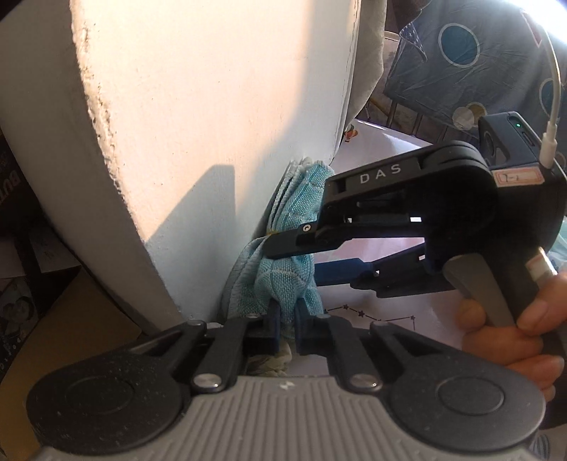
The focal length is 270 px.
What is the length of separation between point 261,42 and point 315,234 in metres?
0.111

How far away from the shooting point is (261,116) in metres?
0.139

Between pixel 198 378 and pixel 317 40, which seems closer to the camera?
pixel 198 378

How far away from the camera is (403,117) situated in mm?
1247

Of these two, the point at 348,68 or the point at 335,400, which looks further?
the point at 348,68

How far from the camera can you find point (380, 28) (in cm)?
27.1

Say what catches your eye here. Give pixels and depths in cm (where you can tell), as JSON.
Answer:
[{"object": "white plastered wall", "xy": [198, 142]}, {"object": "blue patterned fabric", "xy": [461, 60], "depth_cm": 81.0}]

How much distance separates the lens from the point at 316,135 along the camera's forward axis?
252mm

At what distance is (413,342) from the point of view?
7.9 cm

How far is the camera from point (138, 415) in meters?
0.043

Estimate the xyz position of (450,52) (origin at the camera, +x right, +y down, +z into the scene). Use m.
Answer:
(0.782, -0.891, 0.808)

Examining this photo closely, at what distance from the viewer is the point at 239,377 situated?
0.062m

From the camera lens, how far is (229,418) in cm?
4.7

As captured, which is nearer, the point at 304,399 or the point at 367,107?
the point at 304,399

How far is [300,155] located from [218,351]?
0.196 meters

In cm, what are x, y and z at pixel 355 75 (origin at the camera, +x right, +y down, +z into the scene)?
(10.7, -24.8, 32.6)

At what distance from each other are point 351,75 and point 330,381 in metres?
0.346

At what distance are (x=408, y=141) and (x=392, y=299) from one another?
1.101 ft
